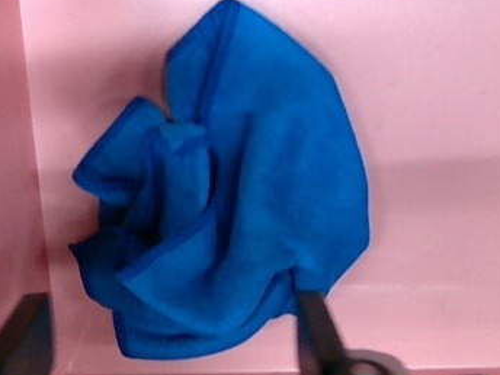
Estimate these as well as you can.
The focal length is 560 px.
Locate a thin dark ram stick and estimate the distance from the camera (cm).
The camera can't see the thin dark ram stick from here.
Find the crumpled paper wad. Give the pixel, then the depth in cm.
I don't see a crumpled paper wad.
